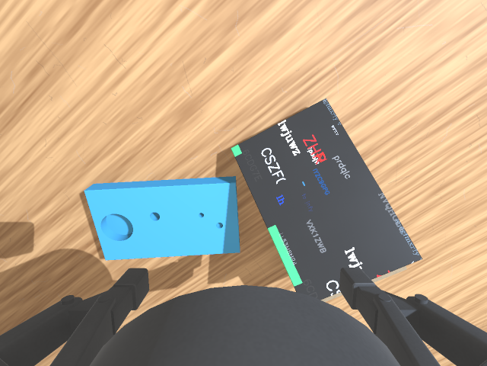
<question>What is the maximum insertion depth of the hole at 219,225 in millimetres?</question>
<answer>4</answer>
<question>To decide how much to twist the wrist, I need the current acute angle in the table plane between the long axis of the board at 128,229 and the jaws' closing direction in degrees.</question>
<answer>2</answer>
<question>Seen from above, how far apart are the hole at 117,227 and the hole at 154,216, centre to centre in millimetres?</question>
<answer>37</answer>
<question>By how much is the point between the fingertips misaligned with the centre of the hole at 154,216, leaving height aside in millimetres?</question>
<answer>78</answer>
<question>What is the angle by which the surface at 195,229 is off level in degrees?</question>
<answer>0</answer>
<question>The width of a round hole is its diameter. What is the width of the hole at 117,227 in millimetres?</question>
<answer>29</answer>
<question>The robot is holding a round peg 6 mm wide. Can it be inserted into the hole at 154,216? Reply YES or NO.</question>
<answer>YES</answer>
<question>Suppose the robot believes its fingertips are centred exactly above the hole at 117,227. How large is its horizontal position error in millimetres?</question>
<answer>115</answer>
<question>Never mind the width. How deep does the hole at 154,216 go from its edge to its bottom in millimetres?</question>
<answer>8</answer>
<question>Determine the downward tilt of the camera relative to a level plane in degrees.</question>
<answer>68</answer>
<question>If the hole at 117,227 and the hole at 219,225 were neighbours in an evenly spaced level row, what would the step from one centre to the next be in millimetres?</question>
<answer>93</answer>
